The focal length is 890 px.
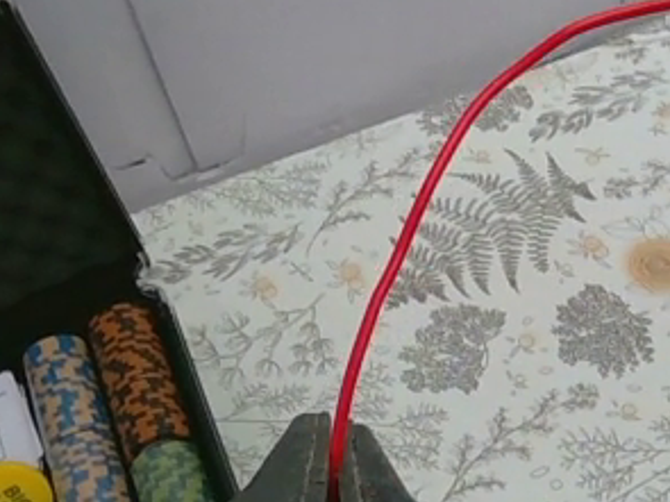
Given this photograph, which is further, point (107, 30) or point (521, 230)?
point (521, 230)

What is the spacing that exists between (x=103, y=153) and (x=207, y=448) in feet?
0.727

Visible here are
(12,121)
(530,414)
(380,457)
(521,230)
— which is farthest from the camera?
(521,230)

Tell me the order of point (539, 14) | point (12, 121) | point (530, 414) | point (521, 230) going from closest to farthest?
point (12, 121), point (530, 414), point (521, 230), point (539, 14)

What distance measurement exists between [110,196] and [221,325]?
0.109 m

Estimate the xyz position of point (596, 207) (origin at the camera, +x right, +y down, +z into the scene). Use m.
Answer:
(0.170, -0.027, 0.582)

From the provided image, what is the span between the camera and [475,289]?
1.845 ft

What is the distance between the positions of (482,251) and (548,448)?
0.138 meters

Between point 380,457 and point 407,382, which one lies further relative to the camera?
point 407,382

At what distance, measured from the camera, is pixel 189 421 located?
507mm

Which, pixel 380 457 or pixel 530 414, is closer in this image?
pixel 380 457

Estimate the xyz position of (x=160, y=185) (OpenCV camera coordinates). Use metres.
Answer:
(-0.122, -0.045, 0.633)

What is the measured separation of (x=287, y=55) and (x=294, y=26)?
23 millimetres

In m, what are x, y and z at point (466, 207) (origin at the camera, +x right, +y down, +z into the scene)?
(0.088, -0.028, 0.596)

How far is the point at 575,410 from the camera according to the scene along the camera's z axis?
510mm

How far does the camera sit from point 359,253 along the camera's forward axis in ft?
1.932

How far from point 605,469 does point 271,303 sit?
23.0 centimetres

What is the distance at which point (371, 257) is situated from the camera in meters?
0.585

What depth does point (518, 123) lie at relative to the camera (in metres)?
0.627

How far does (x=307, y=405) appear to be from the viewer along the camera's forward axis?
537 mm

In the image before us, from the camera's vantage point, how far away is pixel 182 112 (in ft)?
1.964

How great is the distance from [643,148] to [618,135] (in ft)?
0.064

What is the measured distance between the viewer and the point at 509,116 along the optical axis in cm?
63.2
